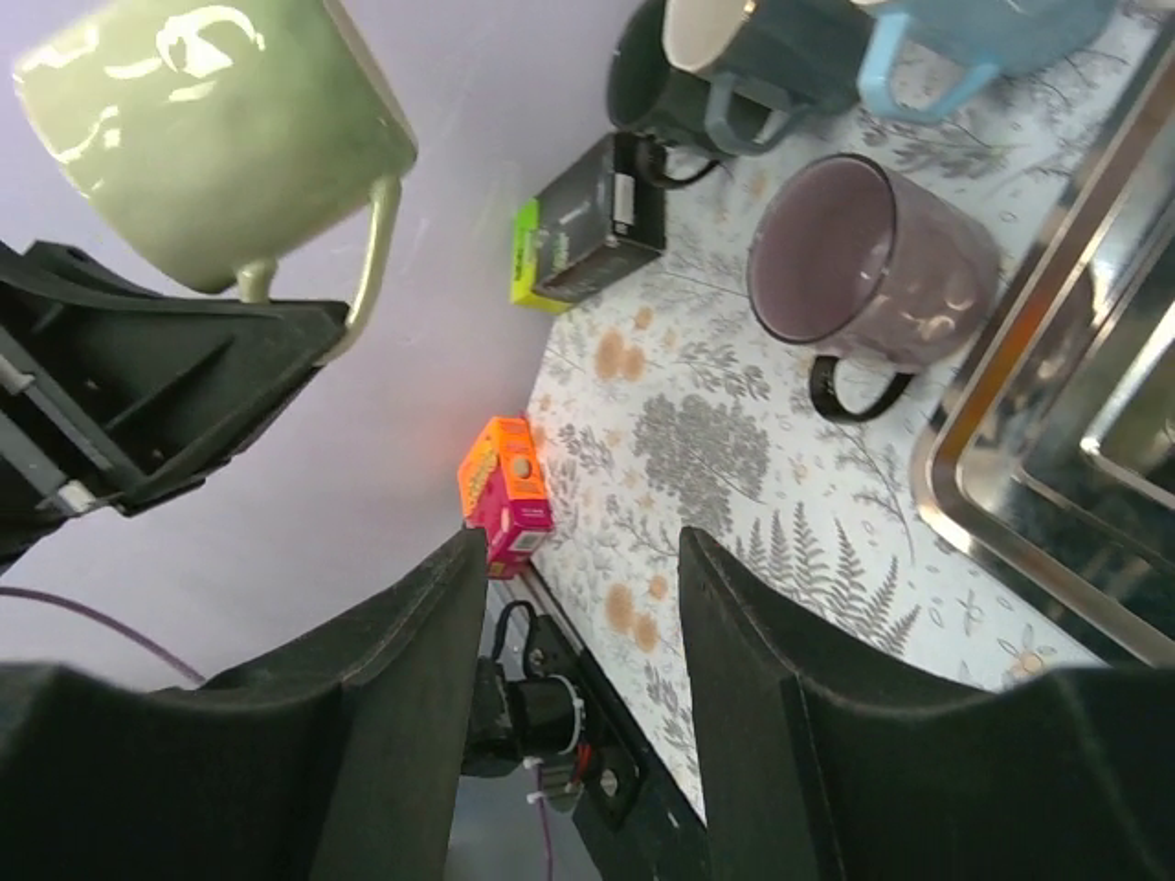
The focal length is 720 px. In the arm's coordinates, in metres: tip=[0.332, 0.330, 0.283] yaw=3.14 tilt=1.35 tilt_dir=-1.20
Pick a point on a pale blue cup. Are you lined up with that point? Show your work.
Pale blue cup: at (997, 37)
Where the gripper would land if lowered straight down: (1155, 589)
Offset right in the picture ≈ 0.006 m, ignoring height (the point only appears left of the landing spot because of the viewpoint)
Offset up in the picture ≈ 0.230 m
Picture right, in the arm's axes = (cos(yaw), sin(yaw)) = (cos(3.14), sin(3.14)) = (-1.000, 0.002)
Picture up, in the arm's axes = (-sin(yaw), cos(yaw)) = (-0.002, -1.000)
Move = offset right × picture right + offset up × picture up = 0.006 × (-1.000, 0.002) + 0.230 × (-0.002, -1.000) = (-0.006, -0.230) m
Target = tip + move = (0.332, 0.330) + (-0.006, -0.230) = (0.326, 0.100) m
Distance to move = √((-0.006)² + (-0.230)²) = 0.230 m
Lined up (within 0.02 m)? 0.230 ≥ 0.02, so no
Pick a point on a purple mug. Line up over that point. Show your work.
Purple mug: at (891, 311)
Where the gripper would land if lowered straight down: (1155, 589)
Offset right in the picture ≈ -0.050 m
Offset up in the picture ≈ 0.121 m
Picture right, in the arm's axes = (cos(yaw), sin(yaw)) = (cos(3.14), sin(3.14)) = (-1.000, 0.002)
Picture up, in the arm's axes = (-sin(yaw), cos(yaw)) = (-0.002, -1.000)
Move = offset right × picture right + offset up × picture up = -0.050 × (-1.000, 0.002) + 0.121 × (-0.002, -1.000) = (0.050, -0.121) m
Target = tip + move = (0.332, 0.330) + (0.050, -0.121) = (0.382, 0.209) m
Distance to move = √(0.050² + (-0.121)²) = 0.131 m
Already lined up (within 0.02 m)? 0.131 ≥ 0.02, so no
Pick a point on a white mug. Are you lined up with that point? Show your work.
White mug: at (223, 133)
Where the gripper would land if lowered straight down: (1155, 589)
Offset right in the picture ≈ -0.077 m
Offset up in the picture ≈ 0.121 m
Picture right, in the arm's axes = (cos(yaw), sin(yaw)) = (cos(3.14), sin(3.14)) = (-1.000, 0.002)
Picture up, in the arm's axes = (-sin(yaw), cos(yaw)) = (-0.002, -1.000)
Move = offset right × picture right + offset up × picture up = -0.077 × (-1.000, 0.002) + 0.121 × (-0.002, -1.000) = (0.077, -0.121) m
Target = tip + move = (0.332, 0.330) + (0.077, -0.121) = (0.409, 0.209) m
Distance to move = √(0.077² + (-0.121)²) = 0.143 m
Lined up (within 0.02 m)? 0.143 ≥ 0.02, so no
